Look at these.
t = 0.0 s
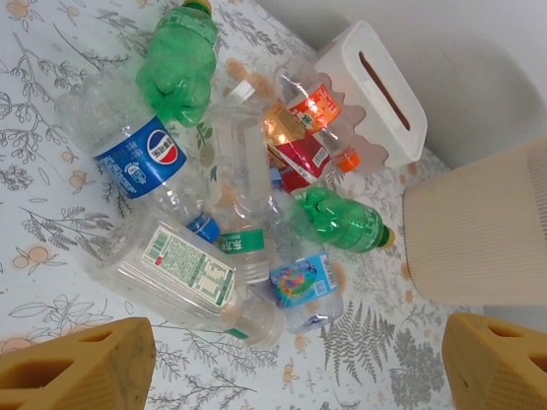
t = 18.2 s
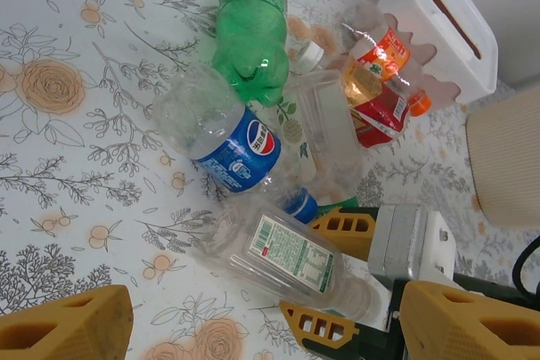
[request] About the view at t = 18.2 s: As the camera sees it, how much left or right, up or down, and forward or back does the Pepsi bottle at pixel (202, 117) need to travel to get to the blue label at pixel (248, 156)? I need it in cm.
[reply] 2.9 centimetres to the right, 2.5 centimetres down, 1.7 centimetres forward
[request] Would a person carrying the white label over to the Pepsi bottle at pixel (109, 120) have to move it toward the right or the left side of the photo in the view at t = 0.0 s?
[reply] left
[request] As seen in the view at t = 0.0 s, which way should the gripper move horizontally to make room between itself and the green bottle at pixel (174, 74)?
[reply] right
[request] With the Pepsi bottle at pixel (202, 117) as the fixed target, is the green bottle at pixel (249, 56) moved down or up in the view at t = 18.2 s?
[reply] down
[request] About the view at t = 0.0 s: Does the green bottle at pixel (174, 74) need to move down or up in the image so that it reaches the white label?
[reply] down
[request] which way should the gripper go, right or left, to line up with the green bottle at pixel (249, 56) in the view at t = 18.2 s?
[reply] left
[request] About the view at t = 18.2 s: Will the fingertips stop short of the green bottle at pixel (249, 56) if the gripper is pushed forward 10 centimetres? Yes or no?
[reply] yes
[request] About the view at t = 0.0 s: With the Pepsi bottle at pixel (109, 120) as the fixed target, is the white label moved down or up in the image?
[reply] up
